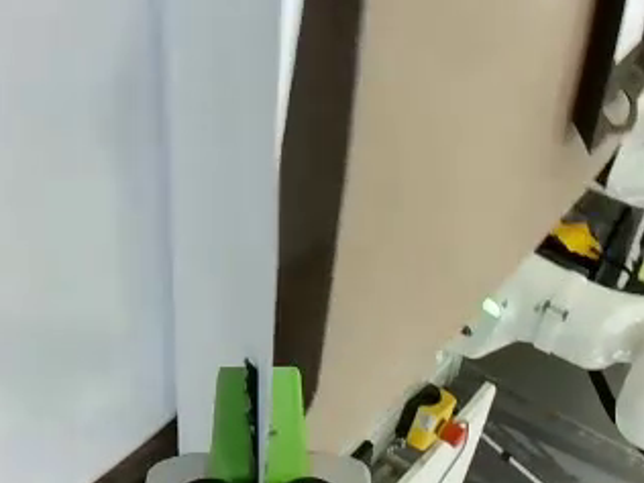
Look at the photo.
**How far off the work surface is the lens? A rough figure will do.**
roughly 6 in

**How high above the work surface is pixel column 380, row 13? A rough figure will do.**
roughly 0 in

